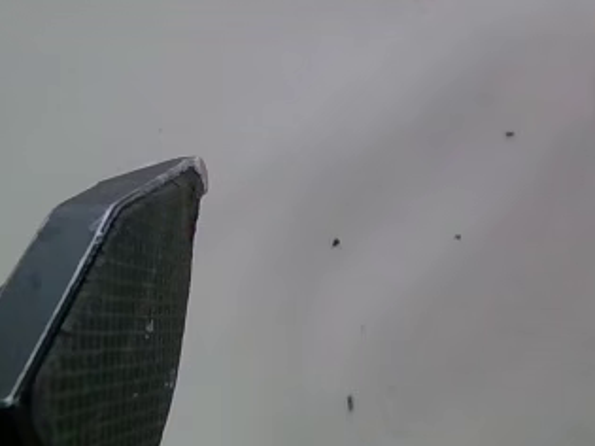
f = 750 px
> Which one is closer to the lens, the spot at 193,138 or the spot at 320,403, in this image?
The spot at 320,403, by the look of it.
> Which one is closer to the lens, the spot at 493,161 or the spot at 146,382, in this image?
The spot at 146,382, by the look of it.
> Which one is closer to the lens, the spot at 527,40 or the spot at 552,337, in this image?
The spot at 552,337, by the look of it.
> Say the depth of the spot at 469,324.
Roughly 150 mm from the viewpoint.
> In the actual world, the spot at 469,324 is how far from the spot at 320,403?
Just about 34 mm.
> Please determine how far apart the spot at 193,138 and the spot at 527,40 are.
It's about 85 mm.
